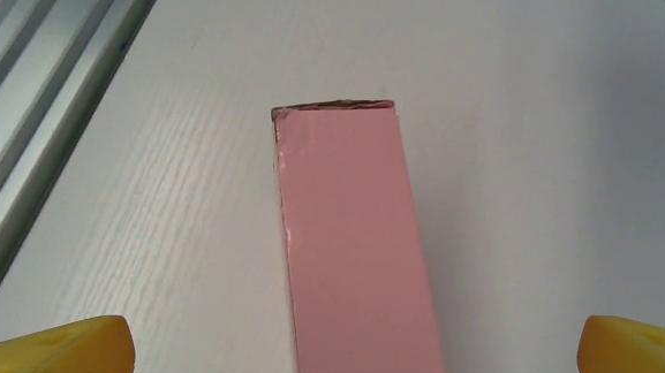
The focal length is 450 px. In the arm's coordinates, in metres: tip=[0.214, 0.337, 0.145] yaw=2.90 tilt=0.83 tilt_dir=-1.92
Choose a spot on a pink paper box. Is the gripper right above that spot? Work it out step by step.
Pink paper box: at (355, 281)
Where the gripper would land: (348, 336)
Error right in the image: about 0.002 m
Error up in the image: about 0.015 m
Image right, in the arm's axes = (cos(yaw), sin(yaw)) = (cos(2.90), sin(2.90)) = (-0.971, 0.239)
Image up, in the arm's axes = (-sin(yaw), cos(yaw)) = (-0.239, -0.971)
Move = error right * image right + error up * image up = 0.002 * (-0.971, 0.239) + 0.015 * (-0.239, -0.971) = (-0.006, -0.014) m
Target = tip + move = (0.214, 0.337) + (-0.006, -0.014) = (0.208, 0.323) m
Distance to move = sqrt((-0.006)^2 + (-0.014)^2) = 0.015 m
Lined up (within 0.02 m)? 0.015 < 0.02, so yes
